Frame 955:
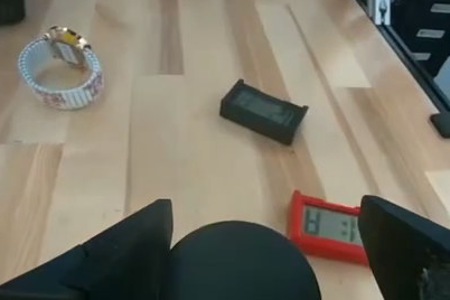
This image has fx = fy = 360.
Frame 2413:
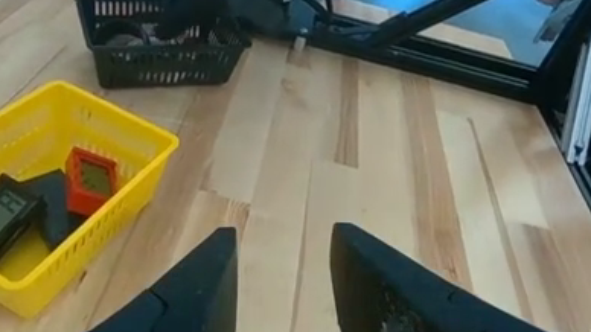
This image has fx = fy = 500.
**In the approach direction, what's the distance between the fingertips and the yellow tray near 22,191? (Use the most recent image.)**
19.7 cm.

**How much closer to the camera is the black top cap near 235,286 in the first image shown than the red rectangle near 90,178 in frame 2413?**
25.6 cm.

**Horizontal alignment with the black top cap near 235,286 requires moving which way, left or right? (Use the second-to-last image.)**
Left.

